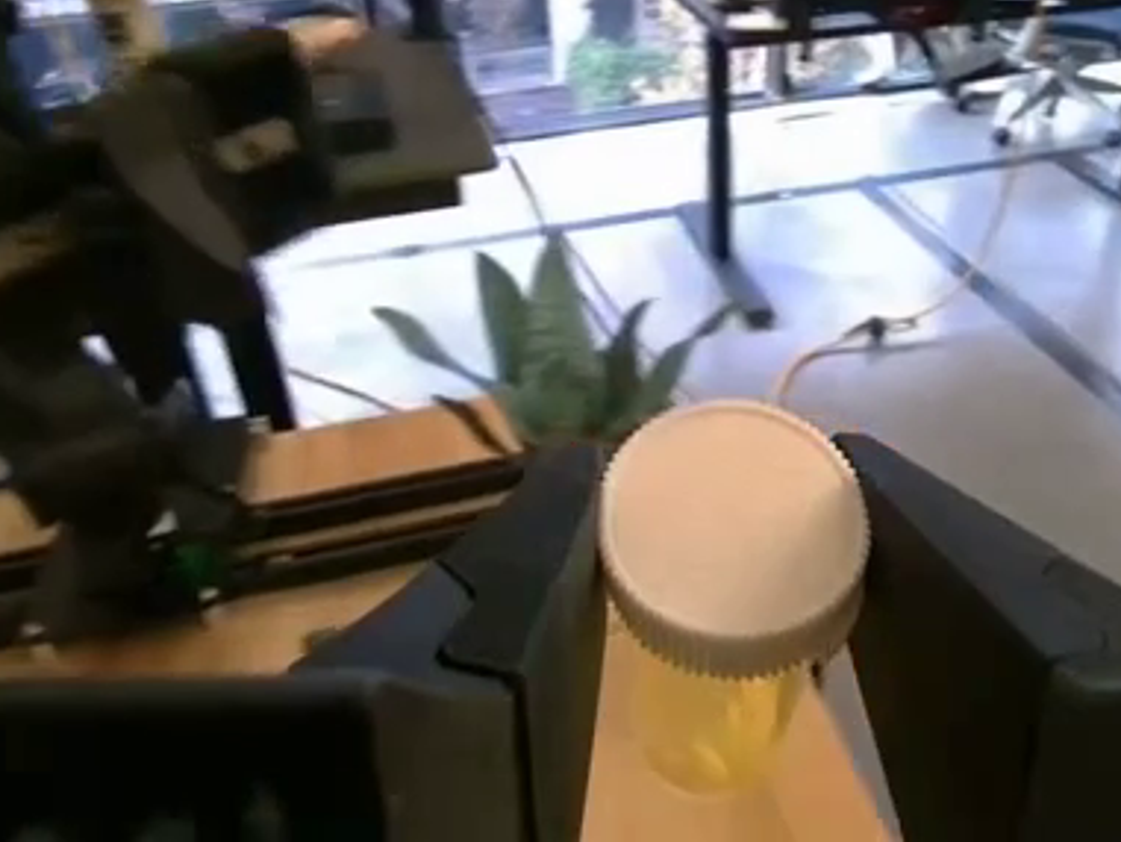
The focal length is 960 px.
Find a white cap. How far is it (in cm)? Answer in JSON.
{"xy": [731, 507], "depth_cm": 9.0}
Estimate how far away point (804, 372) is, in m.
2.307
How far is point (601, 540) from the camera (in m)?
0.088
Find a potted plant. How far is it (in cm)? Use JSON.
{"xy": [575, 390], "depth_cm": 56.5}
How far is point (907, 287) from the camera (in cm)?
262.6
